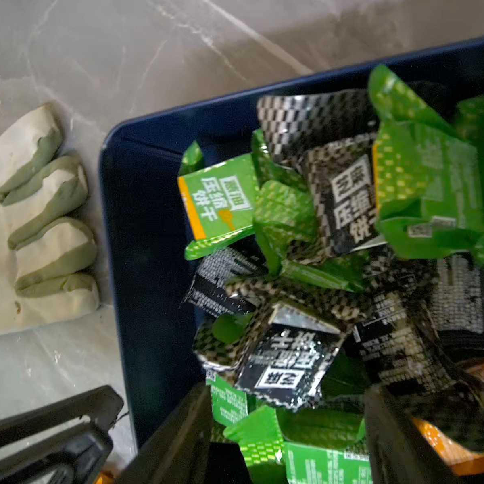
If you swept your gaze across the photo from one side edge to the other, which edge, right or left, should you start from to reach the box @ 140,272 as late as possible?

Right

Are both of these false from the camera's view: 'the crumpled black wrapper @ 453,398 is right of the gripper' and 'the gripper is left of the crumpled black wrapper @ 453,398'?

No

Would the crumpled black wrapper @ 453,398 be in the half of this photo touching the neighbouring image if the neighbour went on the left?

No

